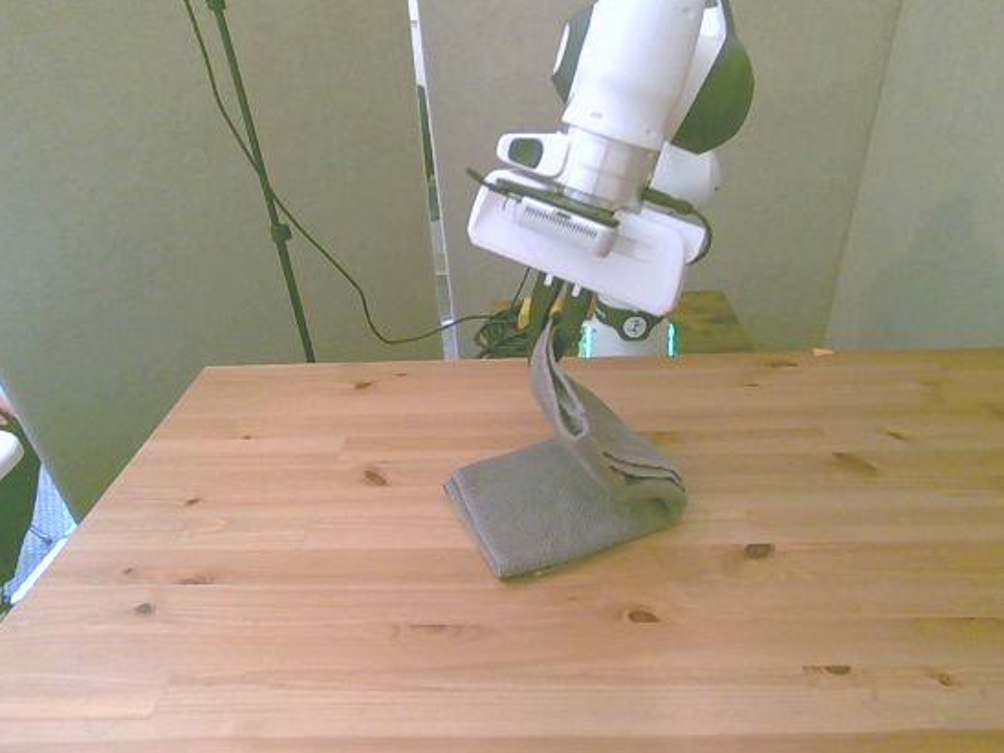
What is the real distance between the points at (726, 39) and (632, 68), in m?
0.185
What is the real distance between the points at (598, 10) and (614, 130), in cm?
9.1
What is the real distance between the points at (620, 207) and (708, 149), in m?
0.134
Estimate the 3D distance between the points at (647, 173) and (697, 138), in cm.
9.7
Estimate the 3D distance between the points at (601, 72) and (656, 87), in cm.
4.4
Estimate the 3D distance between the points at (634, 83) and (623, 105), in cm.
1.7
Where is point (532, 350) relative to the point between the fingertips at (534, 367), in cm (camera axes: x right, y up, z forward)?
-0.2, 1.5, -1.7
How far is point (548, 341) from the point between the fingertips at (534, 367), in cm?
3.7
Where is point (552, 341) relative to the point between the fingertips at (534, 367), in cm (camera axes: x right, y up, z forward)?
1.7, 2.2, -2.7
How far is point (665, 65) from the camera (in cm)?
54.3
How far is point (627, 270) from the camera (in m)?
0.613
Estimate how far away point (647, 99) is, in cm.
55.4
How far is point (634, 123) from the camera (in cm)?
56.1
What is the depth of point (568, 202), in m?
0.602
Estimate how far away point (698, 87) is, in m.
0.625
